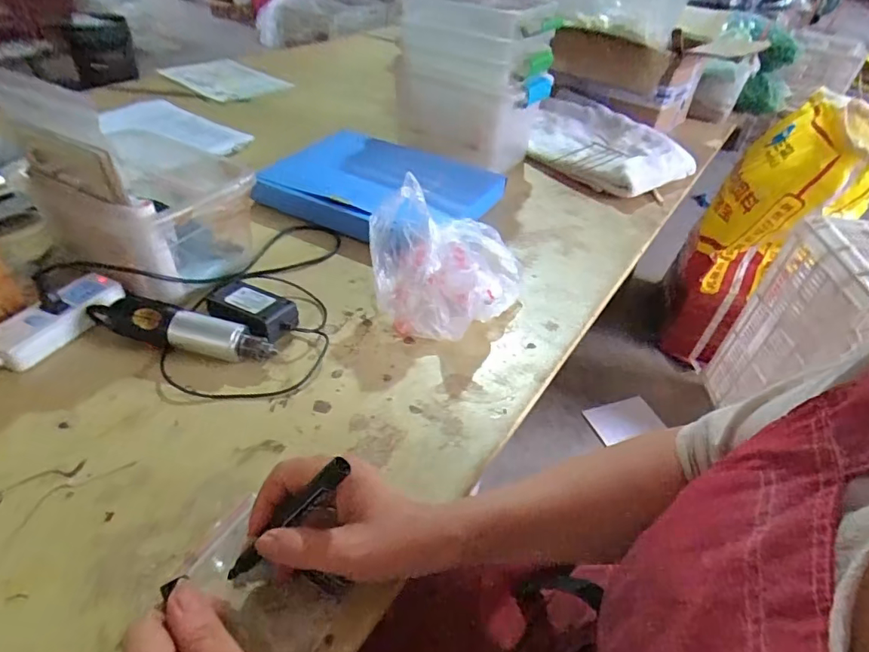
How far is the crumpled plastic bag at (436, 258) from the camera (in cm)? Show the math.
Edges: (410, 172), (411, 338)
True size across the line of sight ≈ 18.7 cm
Size in pixels = √((411 - 410)² + (338 - 172)²) = 166 px
Focal length ≈ 510 px
Depth = focal length × true size / size in pixels = 510 × 18.7 / 166 = 57.5 cm
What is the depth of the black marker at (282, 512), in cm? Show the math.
Edges: (228, 571), (348, 461)
True size across the line of sight ≈ 10.8 cm
Size in pixels = √((348 - 228)² + (571 - 461)²) = 163 px
Depth = focal length × true size / size in pixels = 510 × 10.8 / 163 = 33.8 cm
